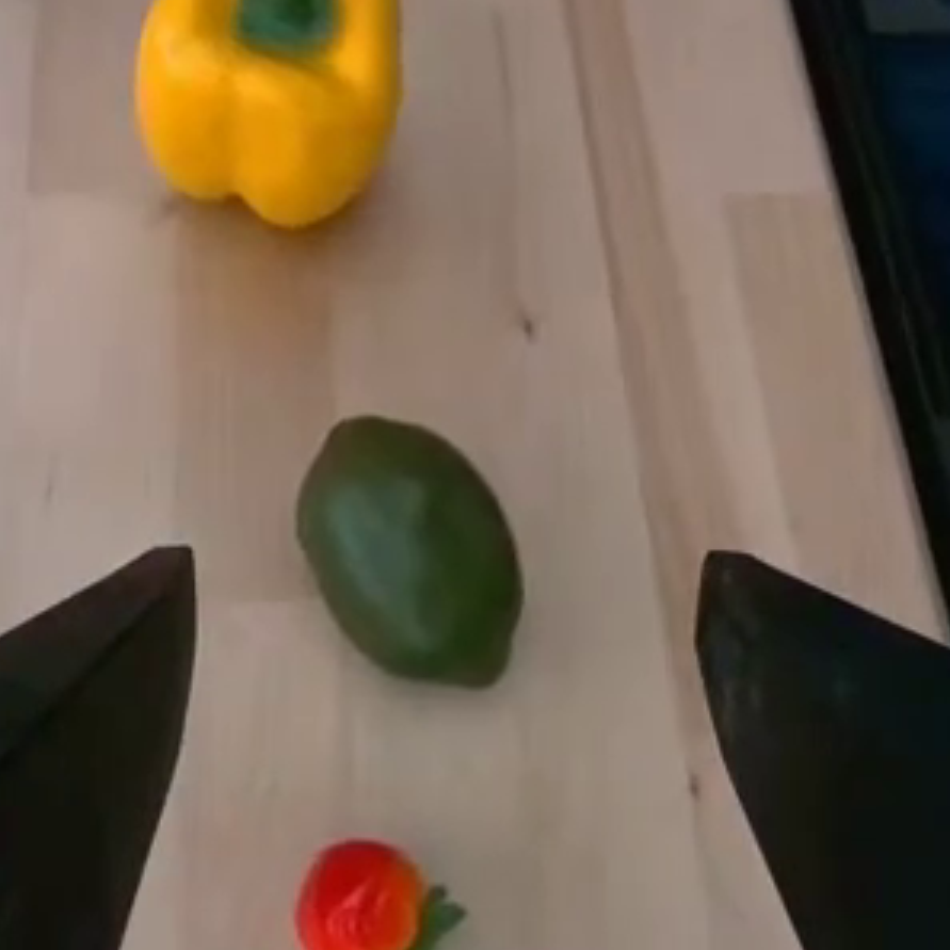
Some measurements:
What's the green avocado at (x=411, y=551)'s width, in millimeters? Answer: approximately 49 mm
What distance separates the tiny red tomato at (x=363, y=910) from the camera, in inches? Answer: approximately 9.4 in
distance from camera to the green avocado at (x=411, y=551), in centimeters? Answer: approximately 25.3 cm
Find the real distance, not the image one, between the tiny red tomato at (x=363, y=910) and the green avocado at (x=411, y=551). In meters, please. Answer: approximately 0.084 m
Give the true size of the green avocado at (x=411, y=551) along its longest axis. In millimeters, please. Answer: approximately 75 mm
